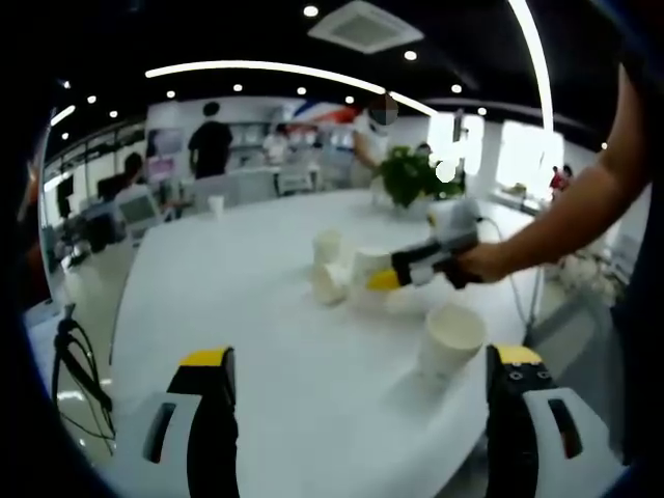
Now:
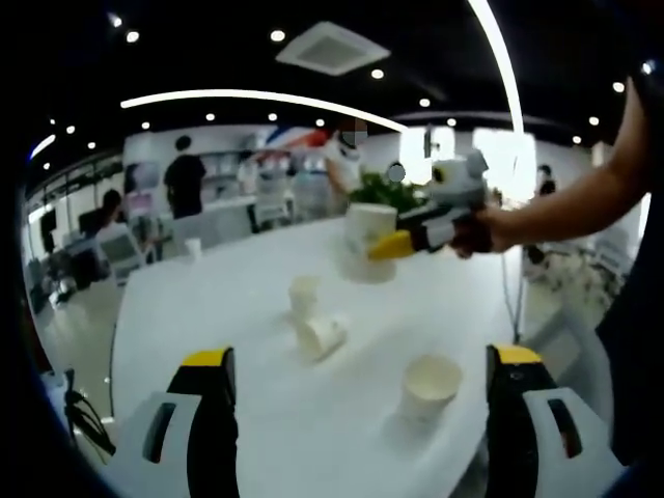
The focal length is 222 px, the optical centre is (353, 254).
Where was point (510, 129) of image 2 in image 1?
[541, 125]
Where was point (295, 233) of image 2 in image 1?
[318, 199]
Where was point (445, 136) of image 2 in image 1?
[475, 124]
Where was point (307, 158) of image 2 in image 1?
[334, 133]
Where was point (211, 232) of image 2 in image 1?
[234, 193]
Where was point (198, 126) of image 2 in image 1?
[225, 96]
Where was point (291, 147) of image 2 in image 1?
[318, 122]
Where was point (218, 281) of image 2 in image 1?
[238, 235]
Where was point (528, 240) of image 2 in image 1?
moved
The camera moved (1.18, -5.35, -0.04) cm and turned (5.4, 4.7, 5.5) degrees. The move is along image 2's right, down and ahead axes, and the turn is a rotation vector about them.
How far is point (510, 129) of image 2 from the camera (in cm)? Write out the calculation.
Same point in image 1: (541, 125)
Lens distortion: too large to triangulate
Depth by eye: about 408.6 cm
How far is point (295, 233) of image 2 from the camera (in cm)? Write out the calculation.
Same point in image 1: (318, 199)
Lens distortion: small
Corrected for the turn = (318, 199) rotated by (-5.4, -4.7, -5.5) degrees = (296, 224)
Shift in y = 224 - 233 = -9 px, too small to triangulate
Depth by eye: about 116.8 cm
